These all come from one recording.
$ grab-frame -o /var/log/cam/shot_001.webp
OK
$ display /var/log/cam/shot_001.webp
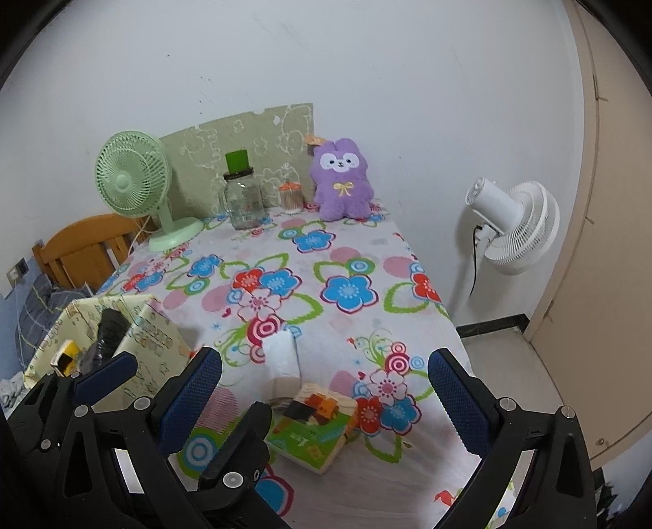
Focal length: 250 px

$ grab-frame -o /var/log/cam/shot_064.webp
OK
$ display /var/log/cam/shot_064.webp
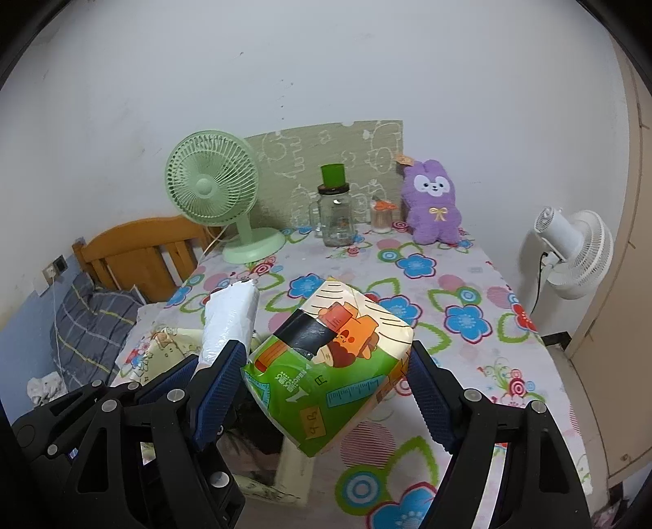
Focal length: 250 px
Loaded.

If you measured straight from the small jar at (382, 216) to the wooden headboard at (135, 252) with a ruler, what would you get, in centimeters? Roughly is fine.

Estimated: 91 centimeters.

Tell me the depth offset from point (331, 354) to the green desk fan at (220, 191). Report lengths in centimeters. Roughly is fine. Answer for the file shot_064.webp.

That's about 34 centimeters.

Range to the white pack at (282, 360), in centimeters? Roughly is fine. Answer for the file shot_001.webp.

Somewhere near 25 centimeters.

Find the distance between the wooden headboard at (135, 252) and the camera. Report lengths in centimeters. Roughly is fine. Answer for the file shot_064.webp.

Depth: 78 centimeters.

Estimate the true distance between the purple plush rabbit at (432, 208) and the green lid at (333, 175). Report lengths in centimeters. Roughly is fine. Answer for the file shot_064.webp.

That's roughly 23 centimeters.

